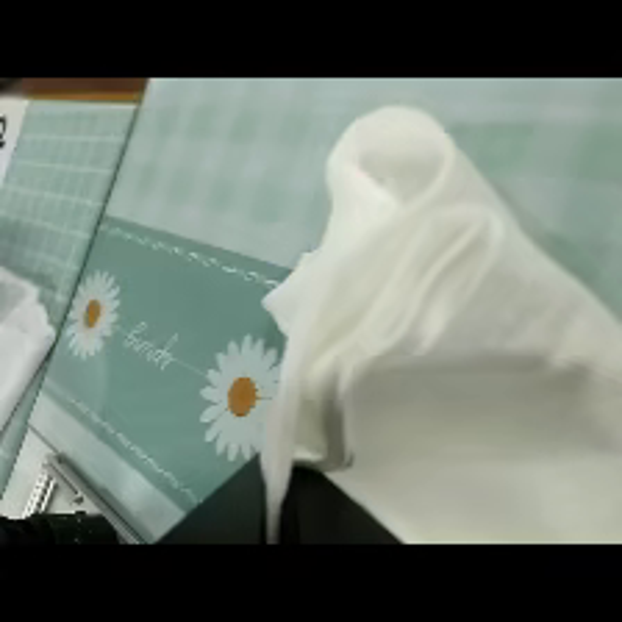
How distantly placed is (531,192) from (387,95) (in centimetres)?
18.2

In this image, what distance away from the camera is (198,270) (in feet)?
2.307

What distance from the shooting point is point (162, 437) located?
67.8cm

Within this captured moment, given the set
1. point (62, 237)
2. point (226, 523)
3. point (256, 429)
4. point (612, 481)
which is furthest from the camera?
point (62, 237)

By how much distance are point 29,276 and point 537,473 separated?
833 millimetres

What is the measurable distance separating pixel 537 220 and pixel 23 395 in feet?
2.372

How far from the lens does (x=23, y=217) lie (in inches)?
41.55

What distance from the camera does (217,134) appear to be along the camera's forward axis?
2.416 ft

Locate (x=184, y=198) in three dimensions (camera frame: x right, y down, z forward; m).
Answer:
(-0.101, -0.174, 0.753)

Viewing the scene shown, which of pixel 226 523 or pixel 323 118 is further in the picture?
pixel 323 118

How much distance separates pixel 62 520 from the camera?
2.119 feet

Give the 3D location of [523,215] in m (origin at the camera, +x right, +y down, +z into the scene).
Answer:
(0.183, -0.094, 0.460)

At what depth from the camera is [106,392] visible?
0.768 meters

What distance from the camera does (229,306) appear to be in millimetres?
654

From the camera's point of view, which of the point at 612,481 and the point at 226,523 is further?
the point at 612,481

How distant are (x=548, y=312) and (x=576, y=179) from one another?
0.360 feet

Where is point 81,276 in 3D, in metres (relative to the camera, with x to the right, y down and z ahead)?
(-0.259, -0.096, 0.877)

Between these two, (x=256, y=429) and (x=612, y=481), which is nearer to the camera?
(x=612, y=481)

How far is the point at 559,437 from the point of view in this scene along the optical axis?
380 millimetres

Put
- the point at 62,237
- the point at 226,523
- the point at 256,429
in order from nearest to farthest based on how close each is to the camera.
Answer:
1. the point at 226,523
2. the point at 256,429
3. the point at 62,237

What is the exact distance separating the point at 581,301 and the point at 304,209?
11.31 inches

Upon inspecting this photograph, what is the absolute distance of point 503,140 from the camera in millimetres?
484

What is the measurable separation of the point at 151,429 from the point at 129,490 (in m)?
0.071
